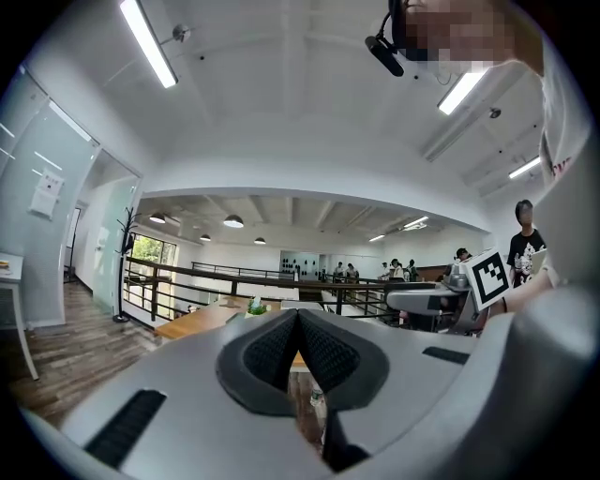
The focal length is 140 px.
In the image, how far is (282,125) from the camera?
6.693ft

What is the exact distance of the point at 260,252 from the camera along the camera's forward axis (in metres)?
6.485

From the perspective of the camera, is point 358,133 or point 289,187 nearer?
point 289,187

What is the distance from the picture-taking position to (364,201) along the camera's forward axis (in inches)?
74.69

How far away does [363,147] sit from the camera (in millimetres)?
2052

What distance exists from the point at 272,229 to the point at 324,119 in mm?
5120

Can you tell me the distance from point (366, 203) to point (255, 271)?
18.453 ft

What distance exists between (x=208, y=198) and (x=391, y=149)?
19.016 ft

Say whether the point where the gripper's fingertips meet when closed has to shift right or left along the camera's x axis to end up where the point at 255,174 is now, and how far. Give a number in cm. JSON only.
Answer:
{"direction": "left", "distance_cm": 59.1}

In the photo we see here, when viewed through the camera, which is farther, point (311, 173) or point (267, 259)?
point (267, 259)

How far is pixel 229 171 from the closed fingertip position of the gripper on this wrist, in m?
2.286

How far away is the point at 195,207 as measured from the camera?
17.717ft

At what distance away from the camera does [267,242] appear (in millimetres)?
6495

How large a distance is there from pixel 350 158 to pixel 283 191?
47.81 inches

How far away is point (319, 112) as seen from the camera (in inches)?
81.94

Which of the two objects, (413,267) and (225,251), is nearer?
(413,267)

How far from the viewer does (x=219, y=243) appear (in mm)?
6459

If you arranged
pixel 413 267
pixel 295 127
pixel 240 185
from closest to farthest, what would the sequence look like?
pixel 240 185
pixel 295 127
pixel 413 267

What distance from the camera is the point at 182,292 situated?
17.183 ft

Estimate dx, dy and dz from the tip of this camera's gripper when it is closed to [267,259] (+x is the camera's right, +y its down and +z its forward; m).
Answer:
(-1.369, 0.773, 6.331)

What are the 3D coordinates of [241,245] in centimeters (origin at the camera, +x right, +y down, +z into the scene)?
(-266.1, 17.9, 651.0)

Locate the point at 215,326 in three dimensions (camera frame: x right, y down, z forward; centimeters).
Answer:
(-45.9, 48.0, 66.0)

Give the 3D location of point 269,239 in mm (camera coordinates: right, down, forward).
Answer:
(-1285, -88, 6525)

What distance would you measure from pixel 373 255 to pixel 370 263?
477 millimetres

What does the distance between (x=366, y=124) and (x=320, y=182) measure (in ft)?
5.709

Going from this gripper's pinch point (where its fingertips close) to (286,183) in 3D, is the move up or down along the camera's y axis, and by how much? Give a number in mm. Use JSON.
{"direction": "up", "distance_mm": 837}

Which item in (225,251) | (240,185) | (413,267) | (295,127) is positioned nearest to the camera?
(240,185)
